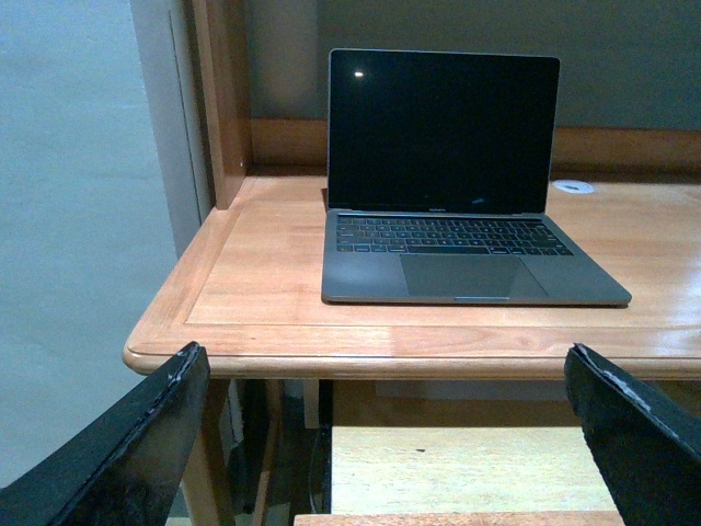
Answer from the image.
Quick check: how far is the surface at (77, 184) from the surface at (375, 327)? ~18.2in
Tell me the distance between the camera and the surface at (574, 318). ~15.0in
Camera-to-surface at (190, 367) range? ~3.5in
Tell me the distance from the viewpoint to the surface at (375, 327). ~14.2in
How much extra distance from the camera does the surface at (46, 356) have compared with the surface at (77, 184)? ~5.9in
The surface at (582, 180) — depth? ~28.5in
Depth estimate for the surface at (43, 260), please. ~24.5in
